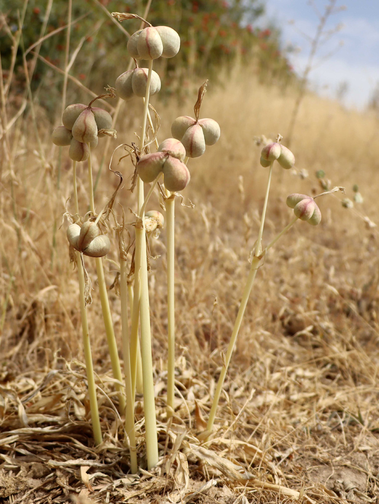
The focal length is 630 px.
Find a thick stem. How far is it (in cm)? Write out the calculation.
Pixel: (87, 338)
Edges: (74, 161), (98, 444)
Apparent span = √((98 - 74)² + (444 - 161)²) = 284 px
Real span ≈ 19.8 cm
Depth = focal length · real span / apparent span = 630 · 19.8 / 284 = 43.9 cm
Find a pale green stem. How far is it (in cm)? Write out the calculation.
Pixel: (143, 313)
Edges: (150, 63), (150, 468)
Apparent span = 468 - 63 = 405 px
Real span ≈ 26.1 cm
Depth = focal length · real span / apparent span = 630 · 26.1 / 405 = 40.6 cm
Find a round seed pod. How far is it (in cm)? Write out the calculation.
Pixel: (85, 127)
Edges: (83, 142), (88, 108)
Apparent span = √((88 - 83)² + (142 - 108)²) = 34 px
Real span ≈ 2.0 cm
Depth = focal length · real span / apparent span = 630 · 2.0 / 34 = 37.1 cm
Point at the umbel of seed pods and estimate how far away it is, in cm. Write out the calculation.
Pixel: (81, 129)
Edges: (63, 146), (100, 108)
Apparent span = √((100 - 63)² + (146 - 108)²) = 53 px
Real span ≈ 3.1 cm
Depth = focal length · real span / apparent span = 630 · 3.1 / 53 = 36.8 cm
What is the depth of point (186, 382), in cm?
57.0
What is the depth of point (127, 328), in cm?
42.2
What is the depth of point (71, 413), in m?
0.507
